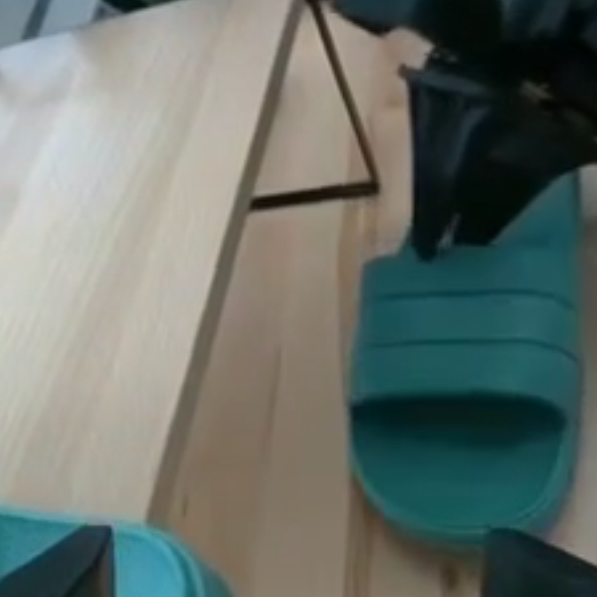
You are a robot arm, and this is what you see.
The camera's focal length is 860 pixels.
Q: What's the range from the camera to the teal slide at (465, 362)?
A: I'd estimate 0.379 metres.
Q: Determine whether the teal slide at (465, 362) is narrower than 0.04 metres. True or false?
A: false
